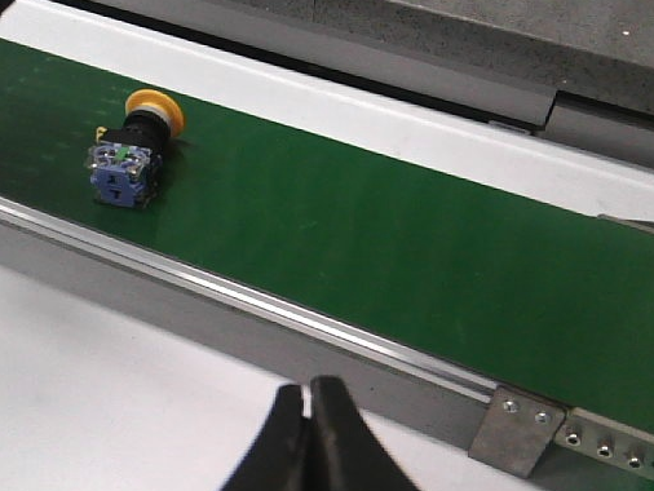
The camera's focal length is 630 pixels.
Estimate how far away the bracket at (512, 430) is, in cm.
29.6
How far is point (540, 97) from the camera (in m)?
0.487
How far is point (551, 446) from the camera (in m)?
0.345
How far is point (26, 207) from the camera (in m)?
0.370
